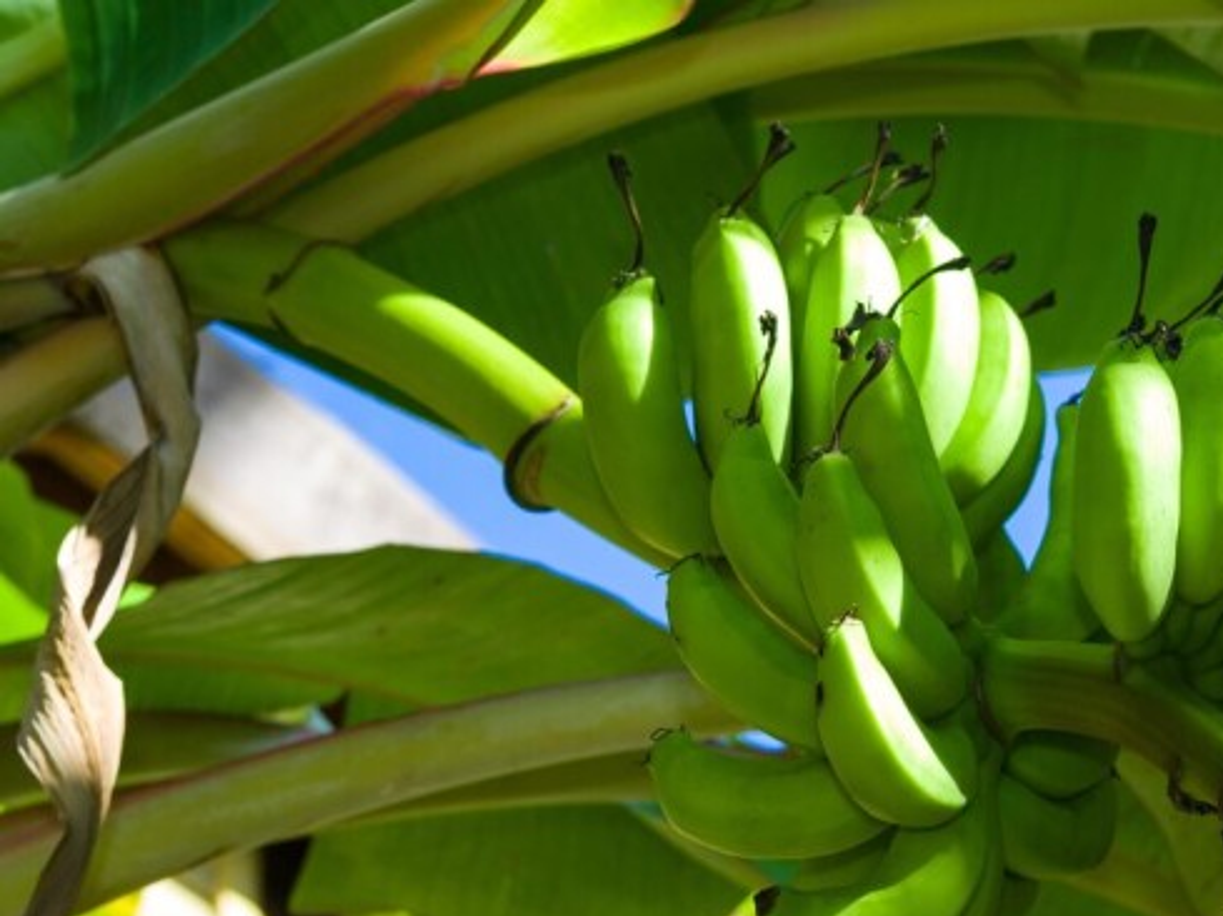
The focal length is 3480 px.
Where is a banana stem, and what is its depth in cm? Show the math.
Position in the image: (406, 354)
Opposite edges: (201, 229), (661, 559)
Apparent size = √((661 − 201)² + (559 − 229)²) = 566 px
Actual size ≈ 28.0 cm
Distance = focal length × actual size / apparent size = 3480 × 28.0 / 566 = 172.2 cm
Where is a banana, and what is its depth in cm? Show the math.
Position in the image: (1126, 489)
Opposite edges: (1126, 641), (1129, 336)
Apparent size = √((1129 − 1126)² + (641 − 336)²) = 305 px
Actual size ≈ 12.3 cm
Distance = focal length × actual size / apparent size = 3480 × 12.3 / 305 = 140.3 cm
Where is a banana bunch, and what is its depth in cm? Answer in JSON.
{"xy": [841, 571], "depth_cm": 143.2}
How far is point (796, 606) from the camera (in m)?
1.486
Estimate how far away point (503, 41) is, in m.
1.694
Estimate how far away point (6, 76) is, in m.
2.025
